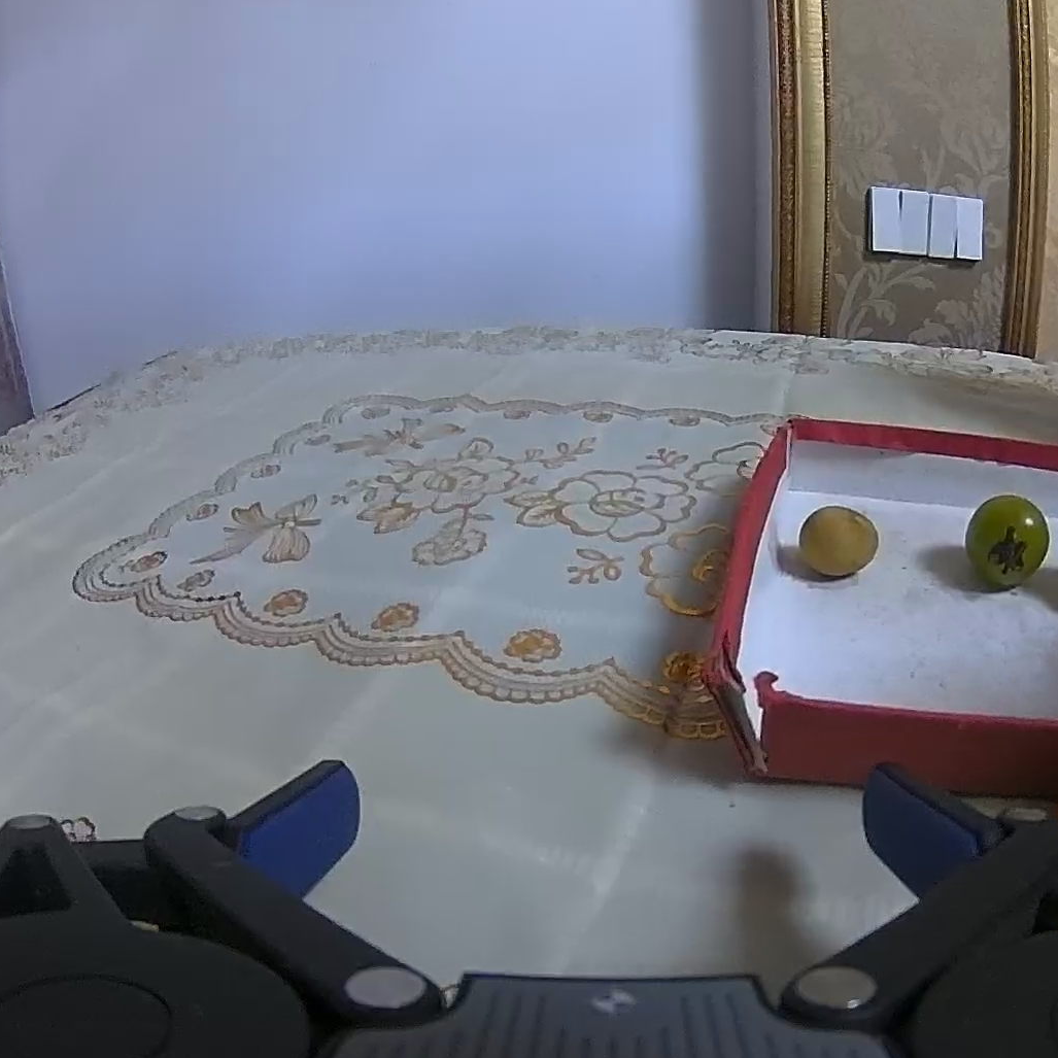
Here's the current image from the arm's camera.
Q: Which direction, right or left, gets the green fruit at pixel (1005, 541) over to the small tan fruit at pixel (840, 541)?
[a] left [b] right
A: [a] left
Q: Relative to the green fruit at pixel (1005, 541), where is the red-rimmed white tray at pixel (914, 666) along the camera's left/right, up/down and forward/back axes?
[a] 5 centimetres left, 4 centimetres up and 2 centimetres back [b] 5 centimetres right, 4 centimetres up and 2 centimetres back [c] 5 centimetres right, 4 centimetres down and 2 centimetres back [d] 5 centimetres left, 4 centimetres down and 2 centimetres back
A: [d] 5 centimetres left, 4 centimetres down and 2 centimetres back
Q: Considering the gripper fingers open to 6.4 centimetres, is the small tan fruit at pixel (840, 541) narrow enough to fit between them?
[a] Yes [b] No
A: [a] Yes
